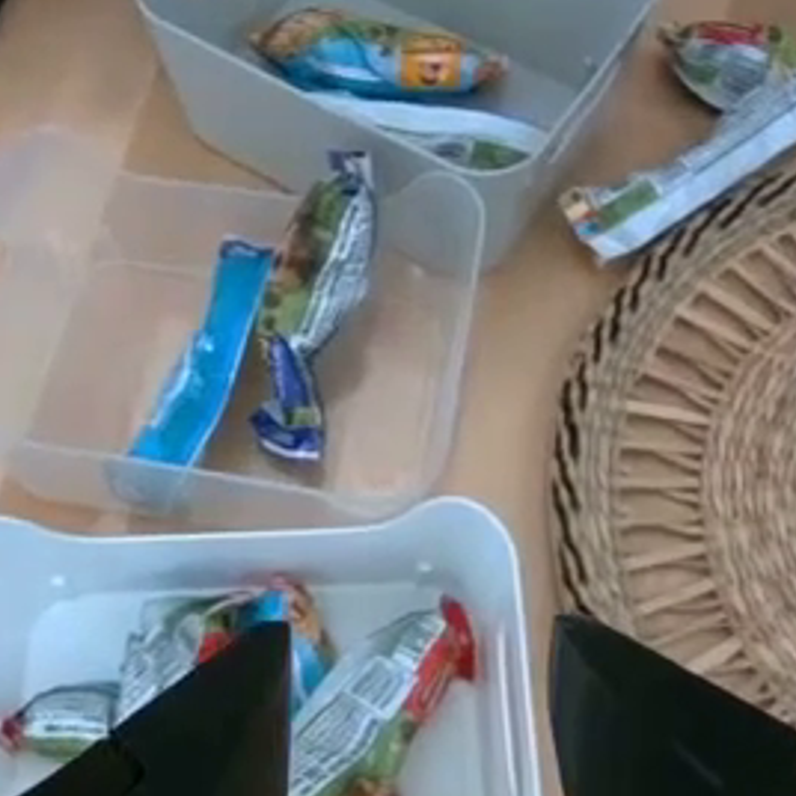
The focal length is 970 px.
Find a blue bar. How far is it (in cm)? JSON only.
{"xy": [191, 366], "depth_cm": 40.8}
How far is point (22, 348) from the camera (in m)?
0.450
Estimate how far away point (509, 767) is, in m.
0.320
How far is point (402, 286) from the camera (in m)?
0.443
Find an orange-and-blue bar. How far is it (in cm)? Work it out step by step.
Position in the image: (366, 60)
Opposite edges: (251, 36), (496, 79)
Apparent span = √((496 - 251)² + (79 - 36)²) = 249 px
Real span ≈ 12.6 cm
Depth = focal length · real span / apparent span = 970 · 12.6 / 249 = 49.1 cm
